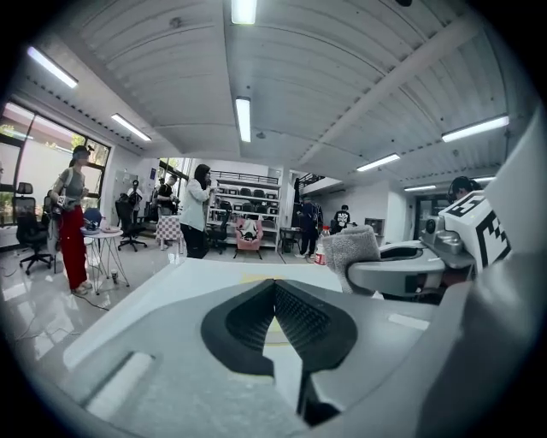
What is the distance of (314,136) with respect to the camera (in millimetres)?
2639

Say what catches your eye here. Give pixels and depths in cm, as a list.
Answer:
- cloth (350,248): 13.4 cm

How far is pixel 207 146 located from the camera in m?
3.335

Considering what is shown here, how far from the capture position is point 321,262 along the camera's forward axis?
1.957ft

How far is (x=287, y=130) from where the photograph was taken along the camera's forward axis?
255.4 centimetres

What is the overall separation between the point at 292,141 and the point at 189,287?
3496mm

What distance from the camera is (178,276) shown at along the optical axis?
385 mm

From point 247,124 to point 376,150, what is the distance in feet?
10.186

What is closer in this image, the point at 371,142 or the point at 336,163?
the point at 371,142

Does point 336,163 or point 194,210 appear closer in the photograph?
point 194,210

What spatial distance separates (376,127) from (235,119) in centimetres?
270.9

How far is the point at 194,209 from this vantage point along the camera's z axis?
1419 mm

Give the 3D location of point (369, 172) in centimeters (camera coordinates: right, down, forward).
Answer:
(352.8, -161.7, 393.3)

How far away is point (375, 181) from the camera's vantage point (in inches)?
167.27

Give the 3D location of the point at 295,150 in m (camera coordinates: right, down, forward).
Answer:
(0.642, -1.903, 3.426)

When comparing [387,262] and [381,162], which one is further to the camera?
[381,162]

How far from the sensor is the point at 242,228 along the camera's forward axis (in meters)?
2.856

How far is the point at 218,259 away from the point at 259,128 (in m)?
2.982
